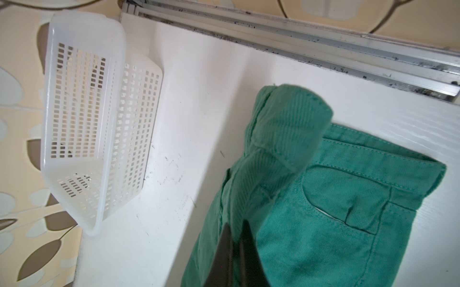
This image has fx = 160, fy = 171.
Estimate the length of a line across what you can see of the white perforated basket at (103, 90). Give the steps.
Real span ≈ 33.3 cm
Edge pixels: (90, 234), (108, 19)
Apparent span = √((108 - 90)² + (234 - 19)²) = 216 px
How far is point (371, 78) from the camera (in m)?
0.206
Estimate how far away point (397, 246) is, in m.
0.180
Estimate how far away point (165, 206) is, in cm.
34.3
